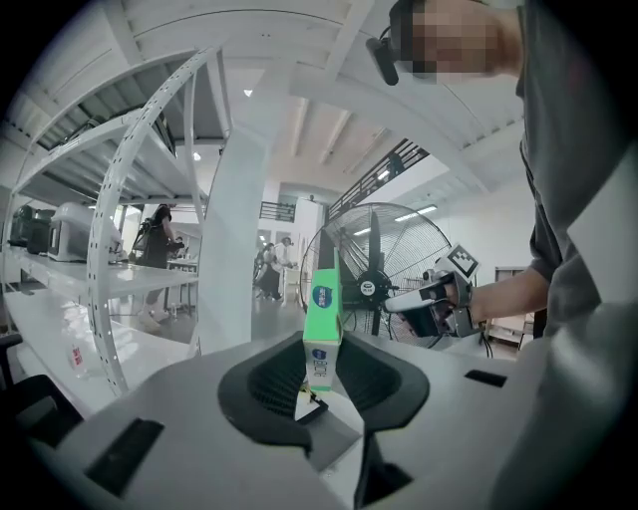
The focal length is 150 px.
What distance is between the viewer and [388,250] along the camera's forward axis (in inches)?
25.60

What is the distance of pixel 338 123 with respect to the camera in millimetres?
4034

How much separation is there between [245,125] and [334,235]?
2.633ft

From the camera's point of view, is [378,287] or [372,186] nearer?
[378,287]

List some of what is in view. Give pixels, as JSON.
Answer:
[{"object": "green small package", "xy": [321, 308]}]

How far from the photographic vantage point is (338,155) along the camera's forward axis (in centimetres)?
496.1

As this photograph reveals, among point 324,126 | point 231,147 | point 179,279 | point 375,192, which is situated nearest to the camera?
point 179,279

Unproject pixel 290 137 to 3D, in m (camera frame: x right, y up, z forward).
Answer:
(-1.011, 4.119, 4.432)

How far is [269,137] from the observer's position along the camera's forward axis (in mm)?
680

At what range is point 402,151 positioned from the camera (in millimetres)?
2736

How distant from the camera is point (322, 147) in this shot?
15.686ft

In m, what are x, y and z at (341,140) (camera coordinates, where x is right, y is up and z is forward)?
(0.773, 4.035, 4.517)

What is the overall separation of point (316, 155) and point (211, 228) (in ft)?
18.870

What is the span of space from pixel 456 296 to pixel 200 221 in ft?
2.983

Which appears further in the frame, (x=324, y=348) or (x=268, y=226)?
(x=268, y=226)

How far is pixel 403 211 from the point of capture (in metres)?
0.602

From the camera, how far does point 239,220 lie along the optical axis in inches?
24.45

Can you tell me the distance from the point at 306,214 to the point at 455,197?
448.8cm
